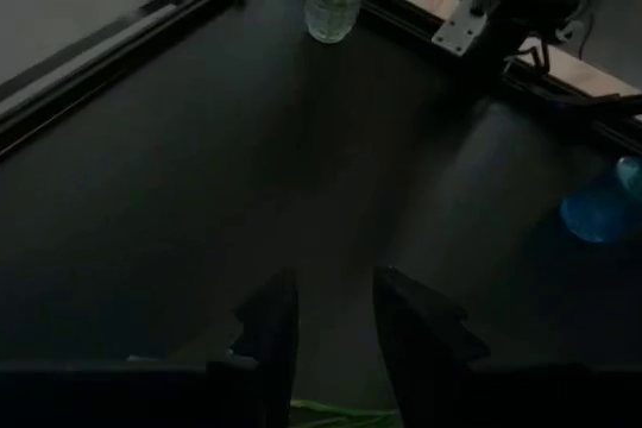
The blue vase at 602,211 is located 441 mm from the end effector's fingertips.
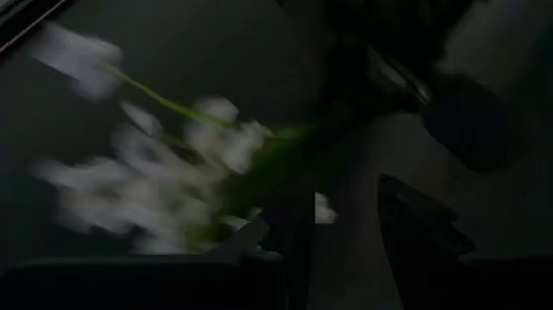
The blurred blooms at 148,182 is located 274 mm from the end effector's fingertips.
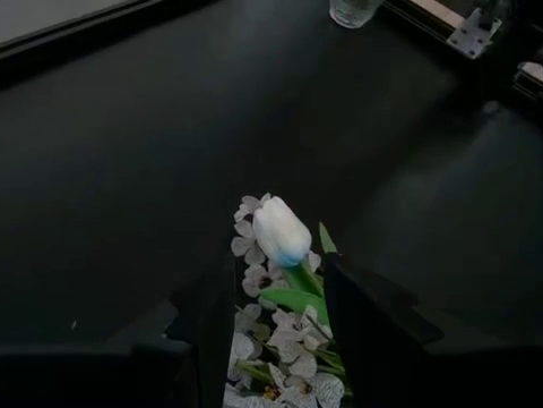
The white tulip at 282,231 is located 132 mm from the end effector's fingertips.
